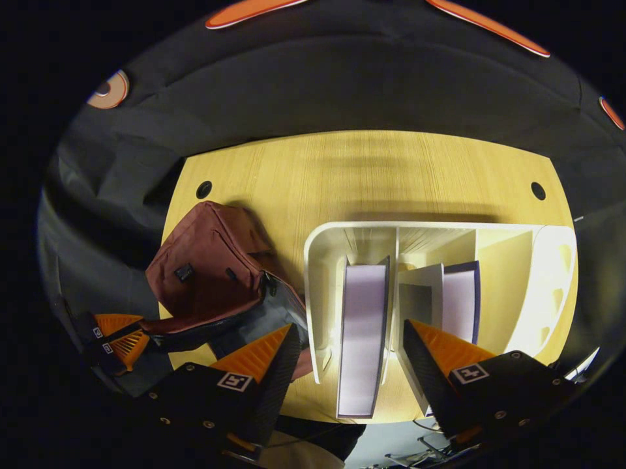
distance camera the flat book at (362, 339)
12.2 centimeters
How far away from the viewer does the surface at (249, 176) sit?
44.3 centimeters
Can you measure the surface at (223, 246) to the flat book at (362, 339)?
26.9 centimeters
